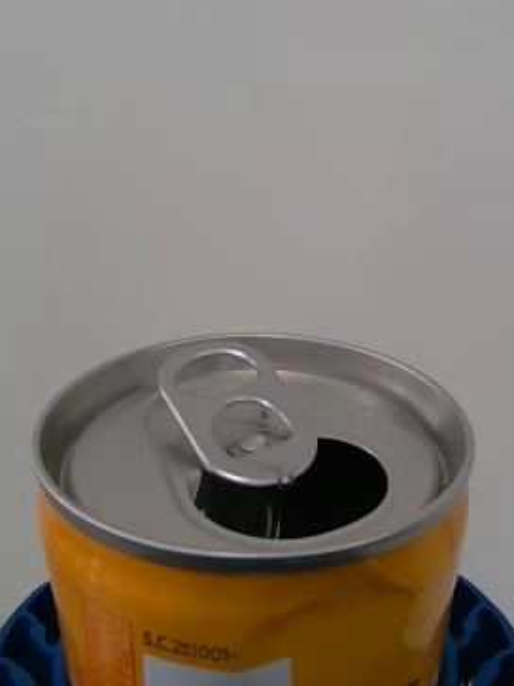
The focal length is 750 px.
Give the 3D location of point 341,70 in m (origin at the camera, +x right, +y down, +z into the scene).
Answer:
(0.021, -0.067, 0.183)

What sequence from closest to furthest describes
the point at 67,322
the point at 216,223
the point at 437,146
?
the point at 437,146, the point at 216,223, the point at 67,322

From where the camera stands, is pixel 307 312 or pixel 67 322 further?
pixel 67 322

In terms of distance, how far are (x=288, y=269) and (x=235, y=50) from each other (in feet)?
0.19

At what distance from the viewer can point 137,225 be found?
0.21 m

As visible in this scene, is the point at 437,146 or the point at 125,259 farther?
the point at 125,259

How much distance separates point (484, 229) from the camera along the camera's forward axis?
0.19 meters

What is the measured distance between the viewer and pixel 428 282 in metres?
0.20

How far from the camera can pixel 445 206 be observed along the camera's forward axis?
0.19 meters

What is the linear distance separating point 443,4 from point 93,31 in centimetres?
8.9

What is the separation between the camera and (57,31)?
0.642 feet

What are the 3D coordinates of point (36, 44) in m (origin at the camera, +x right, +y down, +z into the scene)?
(-0.060, -0.081, 0.199)

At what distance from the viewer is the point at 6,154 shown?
214mm

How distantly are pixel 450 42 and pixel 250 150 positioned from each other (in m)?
0.06

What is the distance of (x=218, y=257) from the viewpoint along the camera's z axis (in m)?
0.21

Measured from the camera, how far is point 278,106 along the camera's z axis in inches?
7.45

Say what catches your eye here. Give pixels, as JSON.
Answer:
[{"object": "can", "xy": [256, 609]}]

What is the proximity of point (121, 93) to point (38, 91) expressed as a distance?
0.03 m
